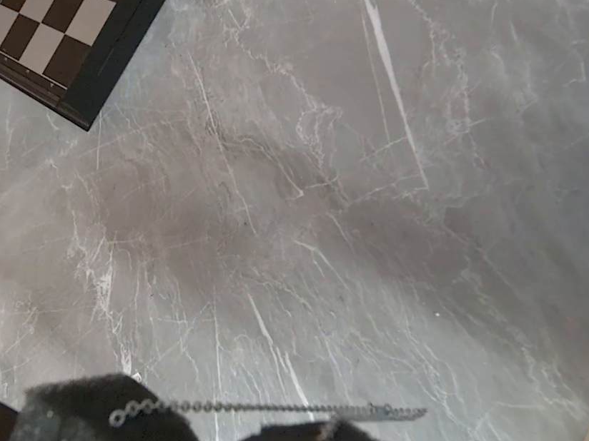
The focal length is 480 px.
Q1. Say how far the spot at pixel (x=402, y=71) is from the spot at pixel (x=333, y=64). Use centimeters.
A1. 4.3 cm

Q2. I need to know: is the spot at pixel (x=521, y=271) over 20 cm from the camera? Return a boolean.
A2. true

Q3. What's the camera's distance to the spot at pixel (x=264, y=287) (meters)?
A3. 0.290 m

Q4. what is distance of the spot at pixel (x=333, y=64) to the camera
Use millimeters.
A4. 326 mm

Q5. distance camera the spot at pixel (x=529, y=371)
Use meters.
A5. 0.243 m

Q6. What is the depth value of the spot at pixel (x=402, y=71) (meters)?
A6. 0.310 m

